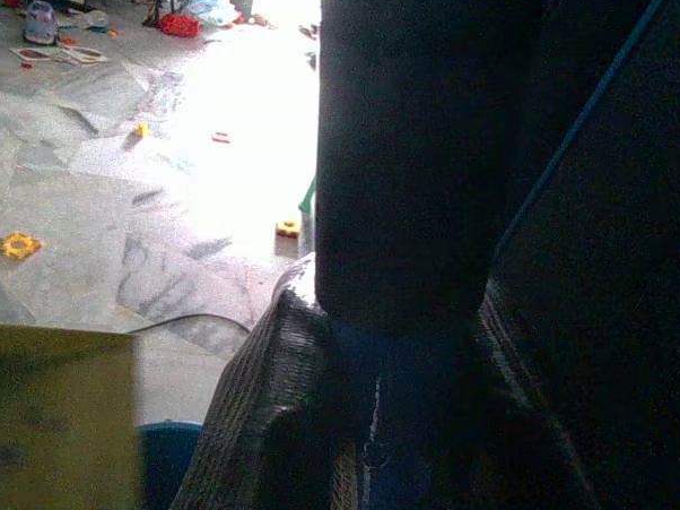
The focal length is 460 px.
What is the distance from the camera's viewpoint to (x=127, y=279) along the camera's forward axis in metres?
1.11

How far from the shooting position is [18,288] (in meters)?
0.99

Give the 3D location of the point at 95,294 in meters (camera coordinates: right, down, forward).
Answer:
(-0.560, 0.091, 1.043)

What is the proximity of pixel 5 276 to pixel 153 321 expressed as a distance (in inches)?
13.09

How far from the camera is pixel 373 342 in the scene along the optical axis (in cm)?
6.4

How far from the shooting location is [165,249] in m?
1.22

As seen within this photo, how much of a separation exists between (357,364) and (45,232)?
130.2 centimetres

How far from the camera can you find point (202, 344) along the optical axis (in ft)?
3.37

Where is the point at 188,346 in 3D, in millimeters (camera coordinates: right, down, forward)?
(-337, 203, 1013)

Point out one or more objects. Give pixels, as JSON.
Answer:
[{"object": "thick dark pole", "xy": [420, 143]}]

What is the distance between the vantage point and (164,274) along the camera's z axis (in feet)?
3.79

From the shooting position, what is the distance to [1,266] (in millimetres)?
1024

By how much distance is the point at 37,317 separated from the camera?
0.96 metres
